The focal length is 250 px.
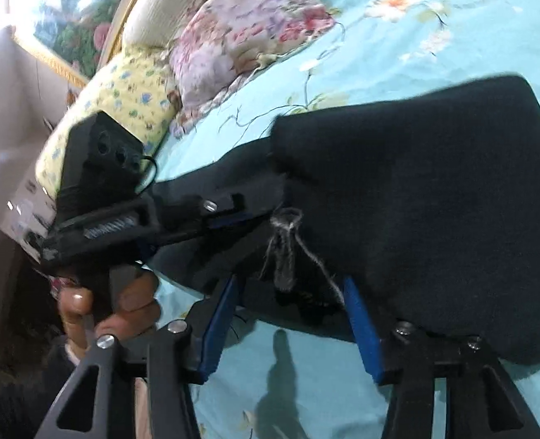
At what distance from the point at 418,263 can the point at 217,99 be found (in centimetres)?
50.4

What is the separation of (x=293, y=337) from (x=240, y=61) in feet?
1.564

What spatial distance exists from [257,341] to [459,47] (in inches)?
11.46

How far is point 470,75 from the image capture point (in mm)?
120

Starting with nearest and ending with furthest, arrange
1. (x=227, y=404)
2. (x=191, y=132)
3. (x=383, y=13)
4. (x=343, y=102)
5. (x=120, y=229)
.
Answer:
(x=120, y=229) → (x=227, y=404) → (x=343, y=102) → (x=383, y=13) → (x=191, y=132)

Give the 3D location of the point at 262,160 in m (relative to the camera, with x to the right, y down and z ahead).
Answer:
(-0.007, -0.052, 0.222)

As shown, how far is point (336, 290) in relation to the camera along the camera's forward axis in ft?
0.402

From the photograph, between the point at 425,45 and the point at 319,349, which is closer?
the point at 319,349

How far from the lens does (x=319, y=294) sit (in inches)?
5.27

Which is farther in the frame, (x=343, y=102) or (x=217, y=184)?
(x=217, y=184)

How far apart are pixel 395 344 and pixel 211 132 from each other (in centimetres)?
45.2

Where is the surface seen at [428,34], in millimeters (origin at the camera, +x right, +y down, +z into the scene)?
(158, -192, 171)

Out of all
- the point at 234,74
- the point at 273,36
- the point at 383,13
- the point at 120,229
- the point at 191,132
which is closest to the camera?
the point at 120,229

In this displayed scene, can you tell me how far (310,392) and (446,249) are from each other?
10.5 centimetres

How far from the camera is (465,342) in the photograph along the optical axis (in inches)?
2.34

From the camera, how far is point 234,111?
403 mm

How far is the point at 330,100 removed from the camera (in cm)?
23.0

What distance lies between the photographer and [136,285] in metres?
0.150

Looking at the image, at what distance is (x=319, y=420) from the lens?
0.106 meters

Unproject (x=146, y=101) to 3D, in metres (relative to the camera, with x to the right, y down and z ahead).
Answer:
(-0.339, -0.311, 0.575)

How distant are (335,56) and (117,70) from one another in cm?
65.6

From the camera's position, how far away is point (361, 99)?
19.8 centimetres

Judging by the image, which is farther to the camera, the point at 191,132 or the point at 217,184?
the point at 191,132
